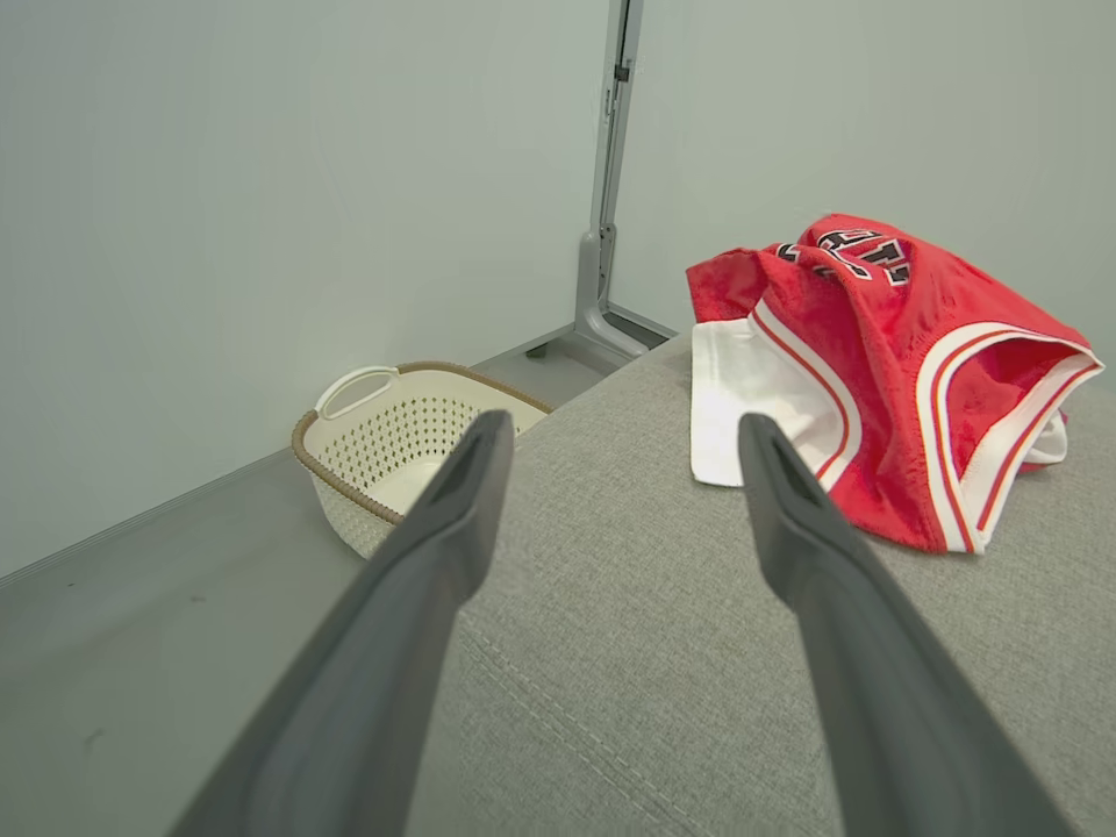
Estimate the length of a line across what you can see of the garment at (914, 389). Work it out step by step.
True span: about 21.8 cm
Edge pixels: (698, 322), (1065, 437)
Span in pixels = sqrt((1065 - 698)^2 + (437 - 322)^2) = 385 px
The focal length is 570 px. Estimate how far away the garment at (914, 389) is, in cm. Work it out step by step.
Depth = focal length * true span / span in pixels = 570 * 21.8 / 385 = 32.3 cm
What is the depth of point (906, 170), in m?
0.742
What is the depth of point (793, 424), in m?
0.327
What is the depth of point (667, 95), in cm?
91.2
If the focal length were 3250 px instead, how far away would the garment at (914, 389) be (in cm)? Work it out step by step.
Depth = focal length * true span / span in pixels = 3250 * 21.8 / 385 = 184.0 cm
